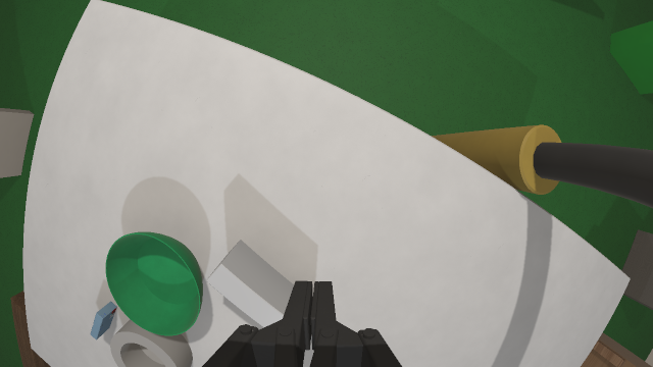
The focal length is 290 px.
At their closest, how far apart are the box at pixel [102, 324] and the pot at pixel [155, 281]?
0.07 metres
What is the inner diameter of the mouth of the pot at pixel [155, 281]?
0.12 metres
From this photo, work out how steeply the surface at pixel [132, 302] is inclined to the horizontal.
73°
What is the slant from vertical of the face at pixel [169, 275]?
90°
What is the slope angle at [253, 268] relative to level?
90°
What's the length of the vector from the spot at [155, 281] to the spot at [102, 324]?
0.12 metres
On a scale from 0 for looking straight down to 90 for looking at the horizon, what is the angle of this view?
7°
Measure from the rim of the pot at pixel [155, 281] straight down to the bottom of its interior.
0.05 metres
